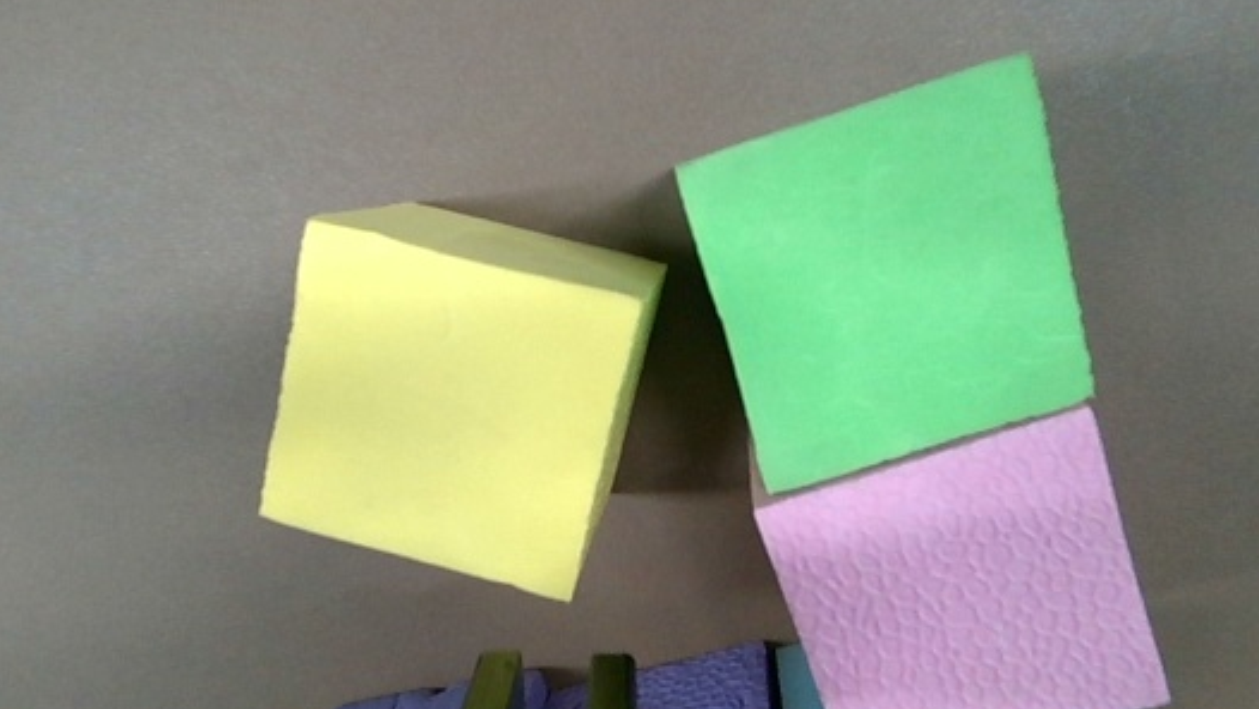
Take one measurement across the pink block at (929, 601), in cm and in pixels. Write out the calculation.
Real size ≈ 5.8 cm
Edges: (800, 634), (1128, 552)
Apparent size = √((1128 - 800)² + (634 - 552)²) = 338 px
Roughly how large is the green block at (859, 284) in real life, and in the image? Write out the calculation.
Real size ≈ 5.7 cm
Edges: (723, 324), (1061, 227)
Apparent size = √((1061 - 723)² + (324 - 227)²) = 352 px
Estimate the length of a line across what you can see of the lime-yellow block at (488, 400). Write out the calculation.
Real size ≈ 6.4 cm
Edges: (288, 350), (622, 434)
Apparent size = √((622 - 288)² + (434 - 350)²) = 344 px
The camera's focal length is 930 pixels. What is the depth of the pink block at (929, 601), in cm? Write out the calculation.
Distance = focal length × real size / apparent size = 930 × 5.8 / 338 = 16.0 cm
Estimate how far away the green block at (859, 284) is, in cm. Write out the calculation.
Distance = focal length × real size / apparent size = 930 × 5.7 / 352 = 15.1 cm
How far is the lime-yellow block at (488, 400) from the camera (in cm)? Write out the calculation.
Distance = focal length × real size / apparent size = 930 × 6.4 / 344 = 17.3 cm
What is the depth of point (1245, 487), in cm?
21.6
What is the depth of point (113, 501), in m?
0.253
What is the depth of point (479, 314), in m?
0.166
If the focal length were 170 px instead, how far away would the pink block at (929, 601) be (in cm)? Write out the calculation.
Distance = focal length × real size / apparent size = 170 × 5.8 / 338 = 2.9 cm
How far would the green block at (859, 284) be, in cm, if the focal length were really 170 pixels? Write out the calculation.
Distance = focal length × real size / apparent size = 170 × 5.7 / 352 = 2.8 cm
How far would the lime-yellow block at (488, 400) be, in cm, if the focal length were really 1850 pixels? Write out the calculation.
Distance = focal length × real size / apparent size = 1850 × 6.4 / 344 = 34.4 cm
